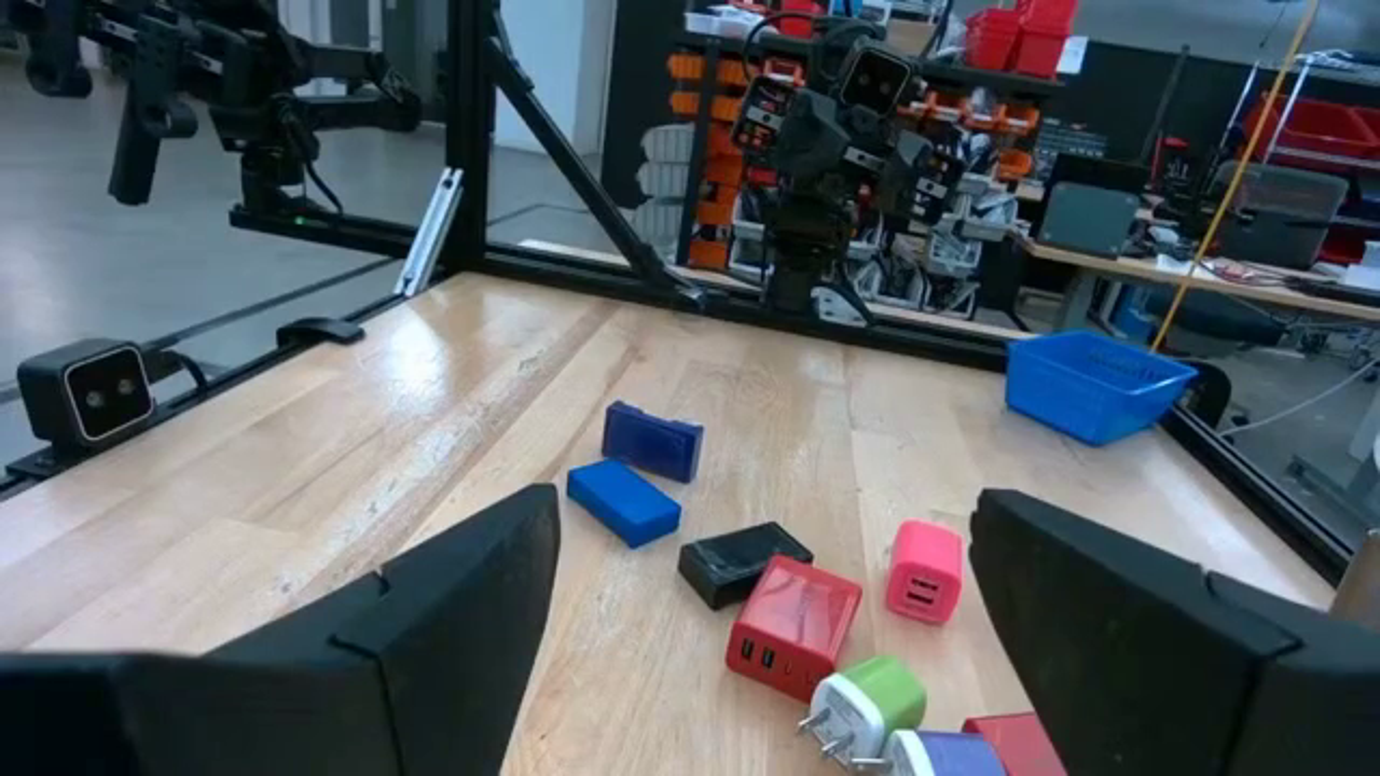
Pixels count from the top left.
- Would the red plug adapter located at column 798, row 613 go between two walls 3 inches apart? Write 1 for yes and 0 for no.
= 1
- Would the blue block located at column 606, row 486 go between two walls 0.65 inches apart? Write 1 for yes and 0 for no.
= 0
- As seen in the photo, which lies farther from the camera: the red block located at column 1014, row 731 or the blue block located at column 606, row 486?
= blue block
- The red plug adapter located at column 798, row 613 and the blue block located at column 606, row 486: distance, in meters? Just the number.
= 0.137
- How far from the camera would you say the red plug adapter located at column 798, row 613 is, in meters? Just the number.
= 0.299
